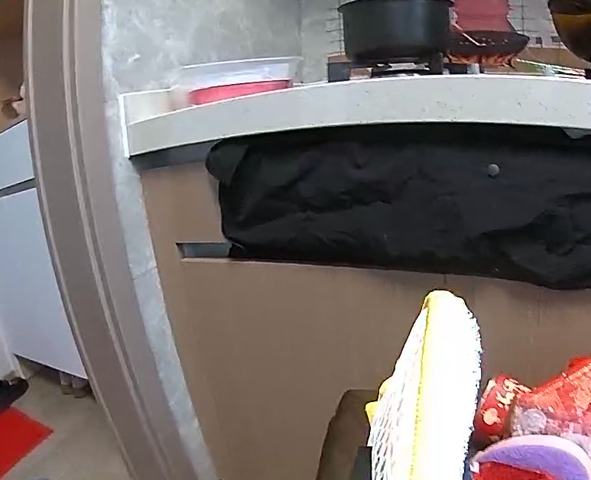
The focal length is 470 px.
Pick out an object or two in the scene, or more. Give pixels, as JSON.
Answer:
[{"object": "yellow mesh scrubber", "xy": [424, 433]}]

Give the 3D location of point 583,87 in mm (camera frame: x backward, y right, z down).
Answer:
(-393, 272, -169)

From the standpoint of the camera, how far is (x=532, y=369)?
0.515 meters

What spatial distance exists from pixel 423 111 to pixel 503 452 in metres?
0.357

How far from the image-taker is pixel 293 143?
0.599 meters

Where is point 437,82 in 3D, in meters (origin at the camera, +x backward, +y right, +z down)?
(-0.472, 0.141, -0.174)

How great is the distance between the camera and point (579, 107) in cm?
40.1

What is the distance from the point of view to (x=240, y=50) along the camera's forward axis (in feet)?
3.161

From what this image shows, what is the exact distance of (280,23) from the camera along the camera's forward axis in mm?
1079

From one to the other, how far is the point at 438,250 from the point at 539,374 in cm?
20.7

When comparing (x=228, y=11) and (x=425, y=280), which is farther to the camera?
(x=228, y=11)

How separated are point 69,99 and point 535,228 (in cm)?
66.1

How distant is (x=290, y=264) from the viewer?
0.661 m

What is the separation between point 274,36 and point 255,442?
89.5 cm

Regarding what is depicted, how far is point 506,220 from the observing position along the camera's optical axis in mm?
462

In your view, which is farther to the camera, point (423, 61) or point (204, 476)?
point (204, 476)

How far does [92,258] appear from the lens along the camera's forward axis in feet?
2.289
